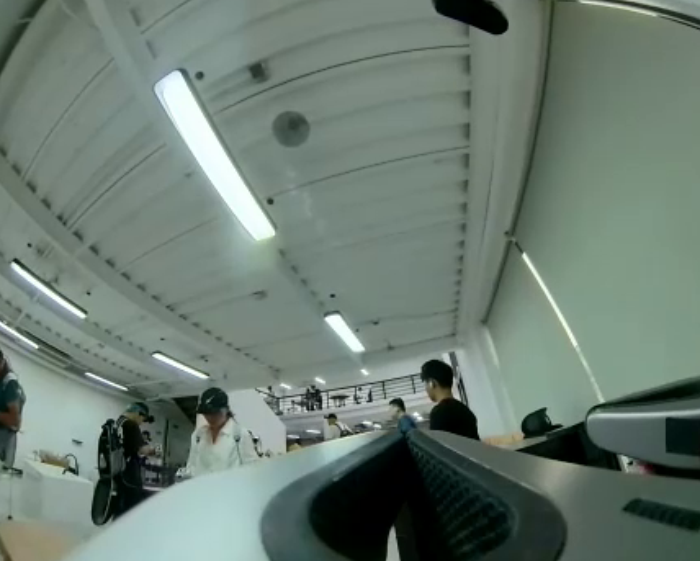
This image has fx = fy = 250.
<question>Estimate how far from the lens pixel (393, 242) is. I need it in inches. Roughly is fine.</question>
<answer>97 in</answer>
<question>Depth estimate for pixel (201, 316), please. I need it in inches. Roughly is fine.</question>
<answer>137 in</answer>
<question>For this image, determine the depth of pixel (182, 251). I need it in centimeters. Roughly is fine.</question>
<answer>258 cm</answer>
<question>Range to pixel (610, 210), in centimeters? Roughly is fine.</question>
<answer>94 cm</answer>
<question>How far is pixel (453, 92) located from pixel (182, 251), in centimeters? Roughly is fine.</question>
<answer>292 cm</answer>
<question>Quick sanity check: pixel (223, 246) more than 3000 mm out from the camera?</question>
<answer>No</answer>
